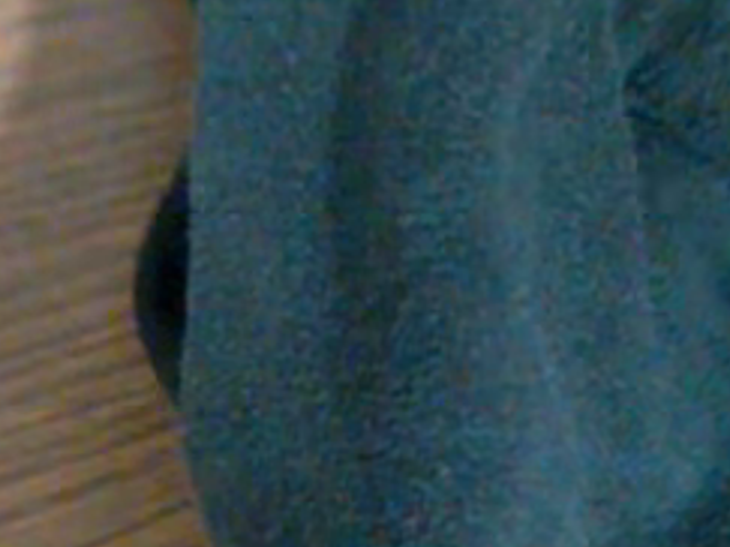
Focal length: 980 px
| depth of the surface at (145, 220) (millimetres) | 125 |
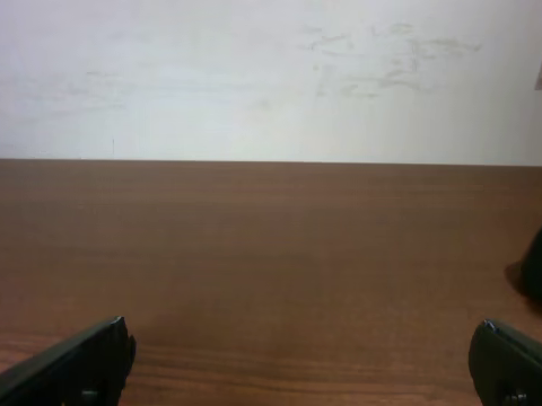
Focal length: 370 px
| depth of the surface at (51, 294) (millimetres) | 372 |
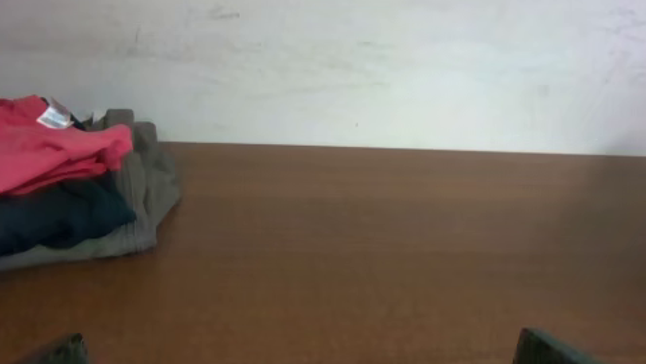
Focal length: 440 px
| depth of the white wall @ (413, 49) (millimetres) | 593 |
